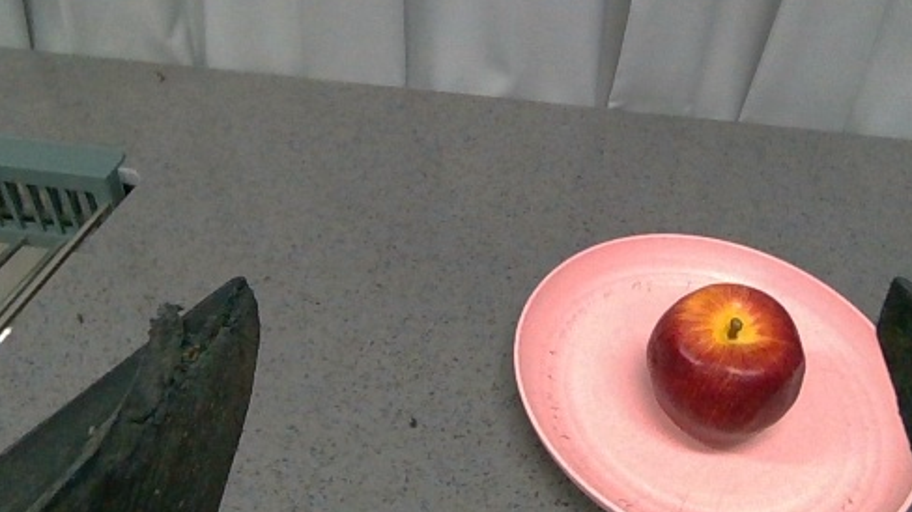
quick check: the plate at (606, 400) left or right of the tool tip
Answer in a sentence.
The side of the gripper that the plate at (606, 400) is on is the right.

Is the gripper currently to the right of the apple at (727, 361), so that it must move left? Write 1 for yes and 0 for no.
0

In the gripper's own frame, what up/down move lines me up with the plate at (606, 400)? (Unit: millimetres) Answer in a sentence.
In the tool frame, the vertical correction needed to align with the plate at (606, 400) is 264 millimetres down.

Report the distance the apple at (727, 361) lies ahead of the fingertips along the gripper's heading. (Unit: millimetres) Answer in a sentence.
Projected onto the approach axis, the distance from the fingertips to the apple at (727, 361) comes to 195 millimetres.

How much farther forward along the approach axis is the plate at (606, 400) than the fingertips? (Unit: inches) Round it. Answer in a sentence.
Only counting the approach direction, the plate at (606, 400) is forward of the fingertip plane by 9 inches.

